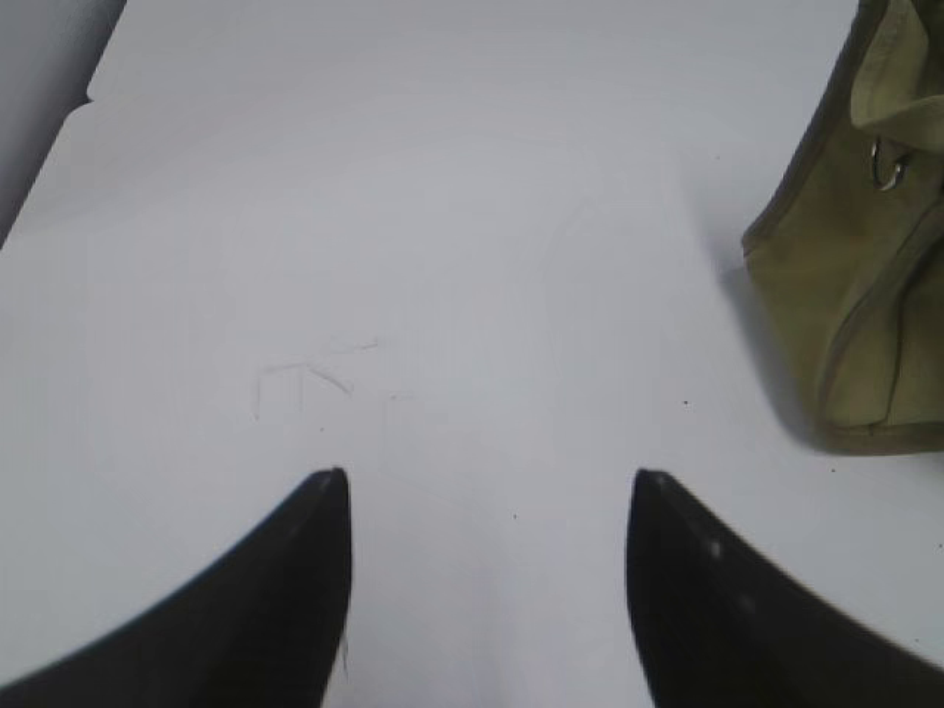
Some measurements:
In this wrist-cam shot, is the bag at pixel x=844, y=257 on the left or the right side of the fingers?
right
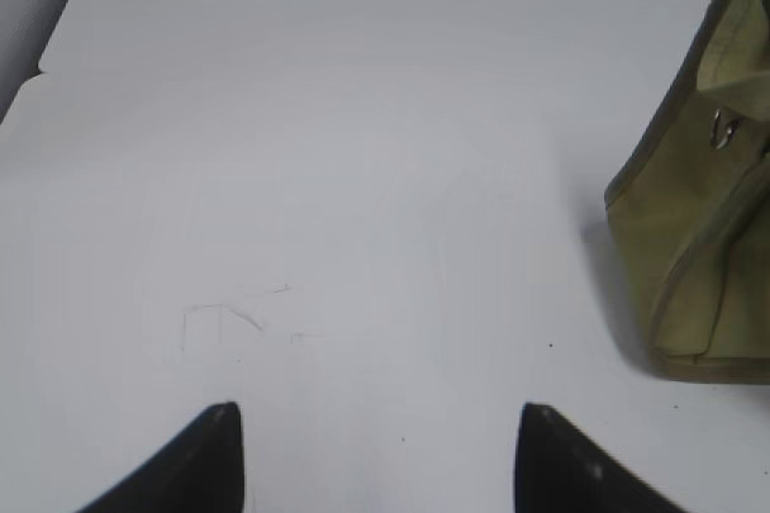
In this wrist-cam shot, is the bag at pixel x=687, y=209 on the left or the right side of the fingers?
right
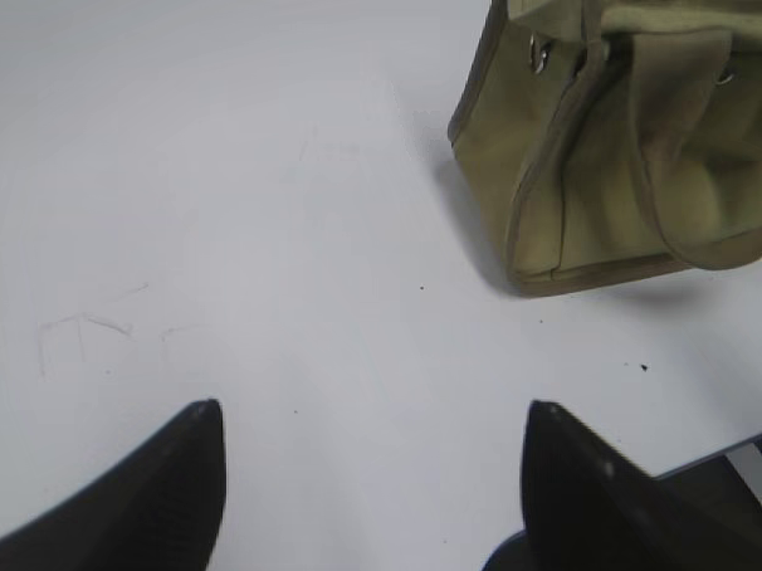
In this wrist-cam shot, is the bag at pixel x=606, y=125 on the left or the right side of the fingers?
right
